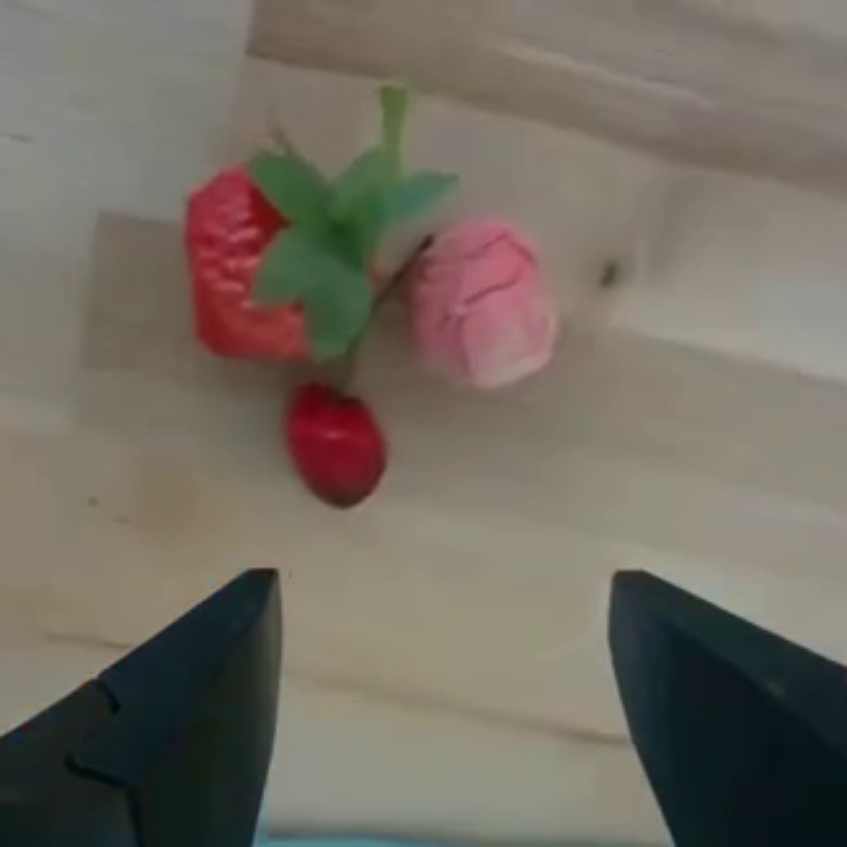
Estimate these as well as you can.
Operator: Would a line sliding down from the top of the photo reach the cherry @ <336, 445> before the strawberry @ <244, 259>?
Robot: No
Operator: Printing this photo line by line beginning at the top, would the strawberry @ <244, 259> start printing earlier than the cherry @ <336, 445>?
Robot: Yes
